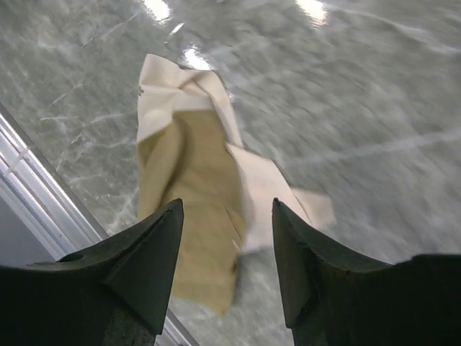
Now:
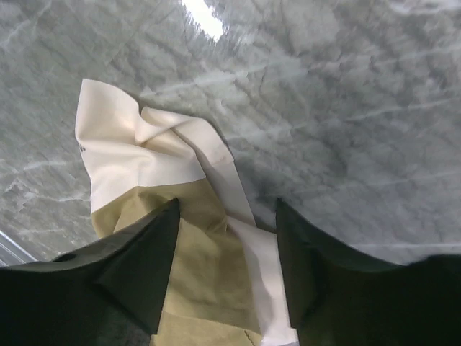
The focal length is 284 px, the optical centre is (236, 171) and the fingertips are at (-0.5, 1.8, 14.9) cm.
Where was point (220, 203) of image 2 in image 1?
[221, 131]
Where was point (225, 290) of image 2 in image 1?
[221, 188]
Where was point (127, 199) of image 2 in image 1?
[161, 135]
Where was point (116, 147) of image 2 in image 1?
[162, 89]
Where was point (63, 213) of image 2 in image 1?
[109, 157]
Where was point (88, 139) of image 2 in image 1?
[147, 84]
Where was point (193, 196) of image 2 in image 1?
[205, 122]
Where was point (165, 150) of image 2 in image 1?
[191, 92]
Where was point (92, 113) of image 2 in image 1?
[150, 71]
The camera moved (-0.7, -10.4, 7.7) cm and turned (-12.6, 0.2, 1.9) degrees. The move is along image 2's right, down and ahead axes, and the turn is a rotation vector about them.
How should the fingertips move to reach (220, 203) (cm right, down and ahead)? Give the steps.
Match in image 1: (221, 131)
Lens distortion: small
With the camera's turn undone = (221, 131) rotated by (12.6, -0.2, -1.9) degrees = (217, 65)
Parallax in y = 65 - 203 = -138 px
Pixels from centre = 65 - 171 = -106 px
Depth = (focal length * move down - pixels from centre * move ahead) / parallax = (284 * (-10.4) - (-106) * 7.7) / (-138) = (-2953.6 - (-816.2)) / (-138) = -2137.4 / (-138) = 15.5 cm
Right of the camera = (x - centre x) * depth / focal length = (220 - 236) * 15.5 / 284 = -0.9 cm
Down from the camera = (y - centre y) * depth / focal length = (203 - 171) * 15.5 / 284 = 1.7 cm
Offset = (right, down, depth) - fingertips = (-0.9, 1.7, 15.5) - (-0.5, 1.8, 14.9) = (-0.4, -0.1, 0.6) cm
If I closed now, would that point be between the fingertips? yes
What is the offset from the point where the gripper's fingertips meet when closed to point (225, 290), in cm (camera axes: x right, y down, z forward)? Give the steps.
Match in image 1: (221, 188)
Lens distortion: small
With the camera's turn undone = (221, 188) rotated by (12.6, -0.2, -1.9) degrees = (219, 126)
Parallax in y = 126 - 290 = -164 px
Pixels from centre = 126 - 171 = -45 px
Depth = (focal length * move down - pixels from centre * move ahead) / parallax = (284 * (-10.4) - (-45) * 7.7) / (-164) = (-2953.6 - (-346.5)) / (-164) = -2607.1 / (-164) = 15.9 cm
Right of the camera = (x - centre x) * depth / focal length = (225 - 236) * 15.9 / 284 = -0.6 cm
Down from the camera = (y - centre y) * depth / focal length = (290 - 171) * 15.9 / 284 = 6.7 cm
Offset = (right, down, depth) - fingertips = (-0.6, 6.7, 15.9) - (-0.5, 1.8, 14.9) = (-0.1, 4.9, 1.0) cm
If I closed now, would that point be between the fingertips? no
